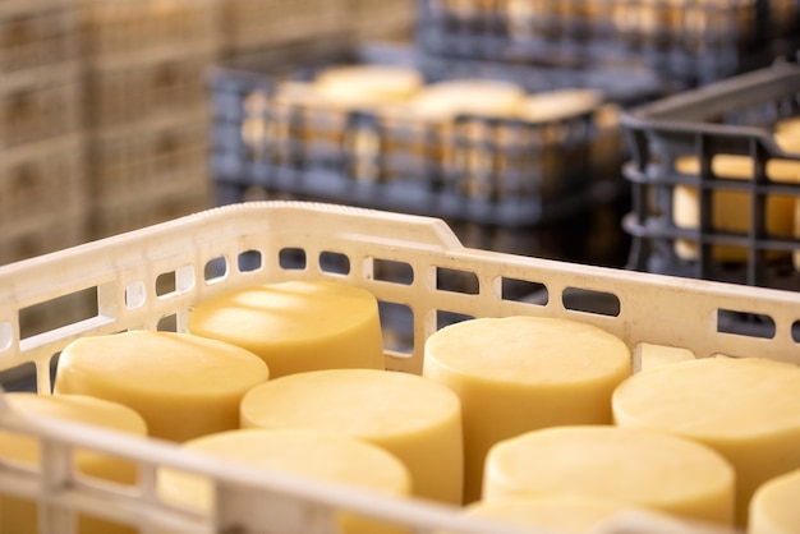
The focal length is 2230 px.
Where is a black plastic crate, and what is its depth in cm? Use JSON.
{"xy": [403, 142], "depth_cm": 249.9}
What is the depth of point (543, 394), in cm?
159.9
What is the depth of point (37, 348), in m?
1.649
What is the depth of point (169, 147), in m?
3.399
